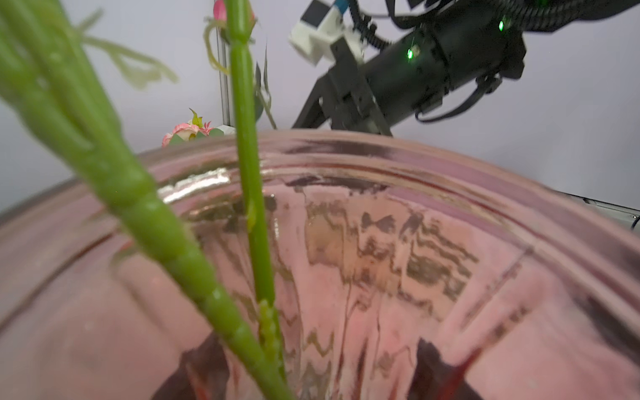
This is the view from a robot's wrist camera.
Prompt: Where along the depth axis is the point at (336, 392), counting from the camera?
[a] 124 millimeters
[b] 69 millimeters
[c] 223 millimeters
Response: [b]

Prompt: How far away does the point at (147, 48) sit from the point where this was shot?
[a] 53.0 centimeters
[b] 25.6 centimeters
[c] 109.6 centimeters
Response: [a]

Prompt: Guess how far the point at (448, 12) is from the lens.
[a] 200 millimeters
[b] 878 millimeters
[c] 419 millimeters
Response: [a]

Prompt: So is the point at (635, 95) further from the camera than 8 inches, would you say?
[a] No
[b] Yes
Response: [b]

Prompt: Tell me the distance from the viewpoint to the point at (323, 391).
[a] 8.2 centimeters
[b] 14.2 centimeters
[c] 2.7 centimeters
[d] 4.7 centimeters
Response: [b]

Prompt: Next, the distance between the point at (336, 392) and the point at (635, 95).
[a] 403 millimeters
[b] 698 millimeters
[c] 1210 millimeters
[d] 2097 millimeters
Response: [b]

